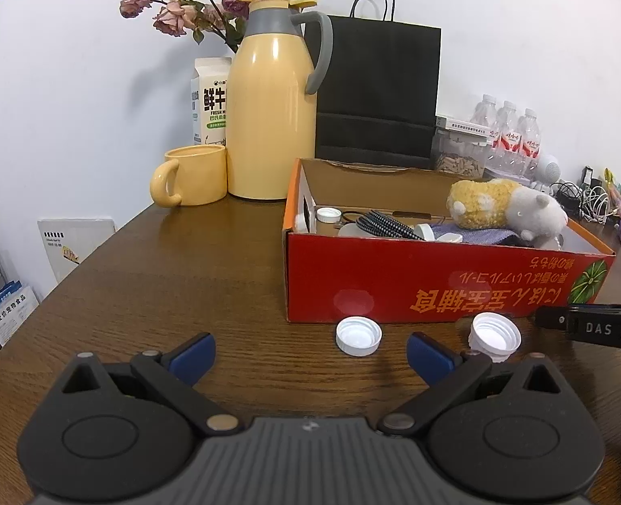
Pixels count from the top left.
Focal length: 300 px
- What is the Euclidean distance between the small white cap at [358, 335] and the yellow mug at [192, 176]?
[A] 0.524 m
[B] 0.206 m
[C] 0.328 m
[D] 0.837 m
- [C] 0.328 m
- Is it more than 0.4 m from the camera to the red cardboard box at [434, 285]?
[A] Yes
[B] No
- [B] No
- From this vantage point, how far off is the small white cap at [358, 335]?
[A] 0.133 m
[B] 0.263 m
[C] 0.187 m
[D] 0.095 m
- [C] 0.187 m
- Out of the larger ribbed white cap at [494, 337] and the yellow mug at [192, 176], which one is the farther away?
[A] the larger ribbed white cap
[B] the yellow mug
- [B] the yellow mug
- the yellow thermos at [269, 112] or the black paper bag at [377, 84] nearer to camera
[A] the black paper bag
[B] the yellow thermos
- [B] the yellow thermos
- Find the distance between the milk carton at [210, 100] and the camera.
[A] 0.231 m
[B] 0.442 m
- [B] 0.442 m
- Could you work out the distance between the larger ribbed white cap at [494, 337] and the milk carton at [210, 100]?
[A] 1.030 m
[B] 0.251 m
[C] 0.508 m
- [C] 0.508 m
